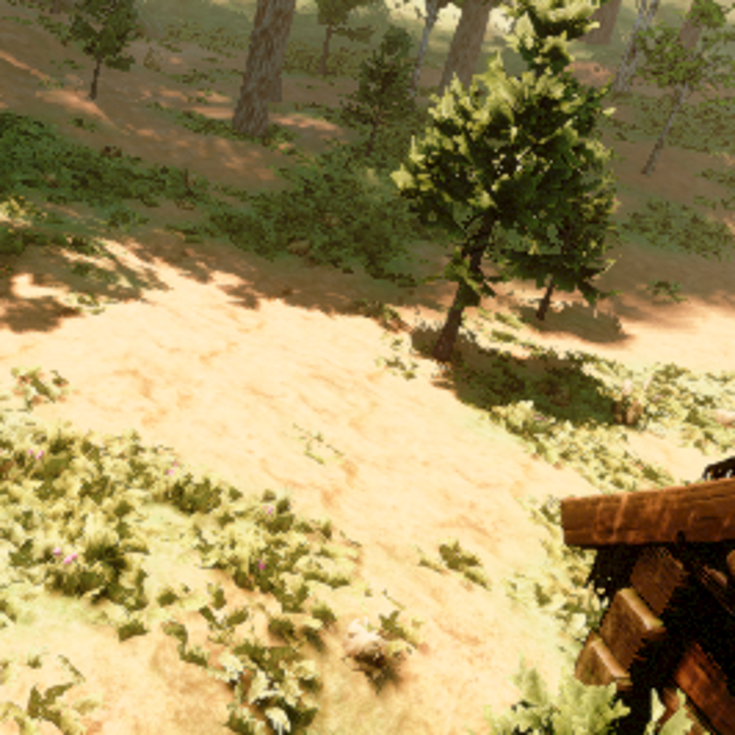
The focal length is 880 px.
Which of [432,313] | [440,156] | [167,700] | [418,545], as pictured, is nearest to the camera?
[167,700]

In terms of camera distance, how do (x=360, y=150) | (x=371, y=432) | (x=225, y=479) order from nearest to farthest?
(x=225, y=479), (x=371, y=432), (x=360, y=150)

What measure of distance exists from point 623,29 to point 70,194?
36379 mm

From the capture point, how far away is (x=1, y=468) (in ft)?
26.1

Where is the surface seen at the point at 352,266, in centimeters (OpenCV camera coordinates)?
(-47, -221, 1909)

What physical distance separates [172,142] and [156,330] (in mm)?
11755

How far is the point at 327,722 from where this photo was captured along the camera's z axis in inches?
294

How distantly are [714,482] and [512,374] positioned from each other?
10.7m

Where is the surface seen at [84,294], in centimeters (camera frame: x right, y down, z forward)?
(-425, -110, 1255)

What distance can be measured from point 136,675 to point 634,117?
3133 centimetres

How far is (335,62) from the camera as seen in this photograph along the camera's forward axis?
1393 inches

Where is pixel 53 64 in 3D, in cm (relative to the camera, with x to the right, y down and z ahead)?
(-909, -879, 2369)

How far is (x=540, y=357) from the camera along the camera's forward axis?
16.9 meters

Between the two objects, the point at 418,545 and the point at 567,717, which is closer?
the point at 567,717

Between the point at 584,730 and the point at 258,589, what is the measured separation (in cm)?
426

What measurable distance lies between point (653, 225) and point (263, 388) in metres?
18.1

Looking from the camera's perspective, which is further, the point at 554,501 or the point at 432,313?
the point at 432,313

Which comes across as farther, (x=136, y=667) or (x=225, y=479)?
(x=225, y=479)

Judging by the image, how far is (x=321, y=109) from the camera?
2894 cm

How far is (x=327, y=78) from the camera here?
32593mm

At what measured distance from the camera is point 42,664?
6220mm

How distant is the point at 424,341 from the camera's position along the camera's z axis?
15926 millimetres

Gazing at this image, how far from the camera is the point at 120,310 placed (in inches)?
485
